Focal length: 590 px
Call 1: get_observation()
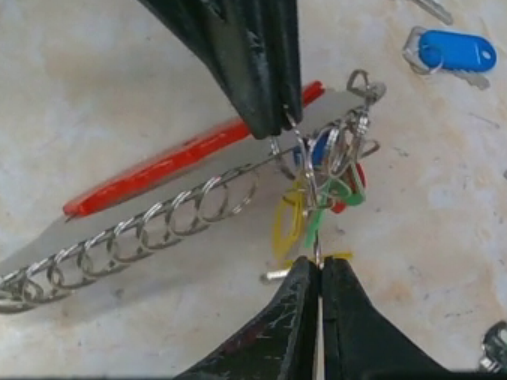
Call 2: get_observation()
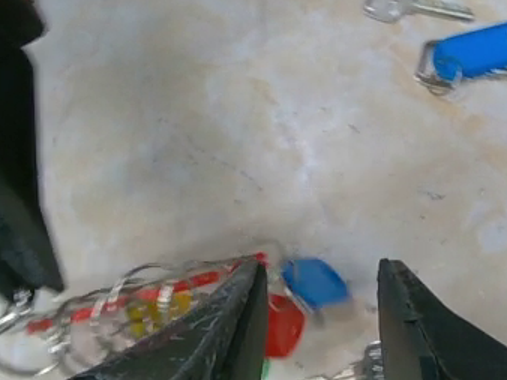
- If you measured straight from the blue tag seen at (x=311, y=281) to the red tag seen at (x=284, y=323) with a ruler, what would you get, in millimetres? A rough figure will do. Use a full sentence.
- Between the blue tag seen at (x=311, y=281) and the red tag seen at (x=284, y=323), the distance is 20 millimetres.
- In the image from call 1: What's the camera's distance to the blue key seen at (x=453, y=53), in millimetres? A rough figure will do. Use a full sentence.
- The camera is separated from the blue key seen at (x=453, y=53) by 308 millimetres.
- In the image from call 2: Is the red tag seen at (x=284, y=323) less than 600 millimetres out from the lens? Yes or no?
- yes
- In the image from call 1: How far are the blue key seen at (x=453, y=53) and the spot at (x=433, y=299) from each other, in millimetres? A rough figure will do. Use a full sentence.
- The distance from the blue key seen at (x=453, y=53) to the spot at (x=433, y=299) is 133 millimetres.
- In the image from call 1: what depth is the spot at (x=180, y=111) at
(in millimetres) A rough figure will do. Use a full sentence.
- The distance from the camera to the spot at (x=180, y=111) is 280 millimetres.
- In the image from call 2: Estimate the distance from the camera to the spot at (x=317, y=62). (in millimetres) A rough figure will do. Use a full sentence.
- The range from the camera to the spot at (x=317, y=62) is 281 millimetres.
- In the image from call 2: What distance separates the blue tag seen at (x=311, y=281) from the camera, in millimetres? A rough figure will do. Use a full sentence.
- From where the picture was taken, the blue tag seen at (x=311, y=281) is about 246 millimetres away.
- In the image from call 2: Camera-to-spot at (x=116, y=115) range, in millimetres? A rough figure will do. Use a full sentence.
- Measured from the camera, the spot at (x=116, y=115) is 311 millimetres away.
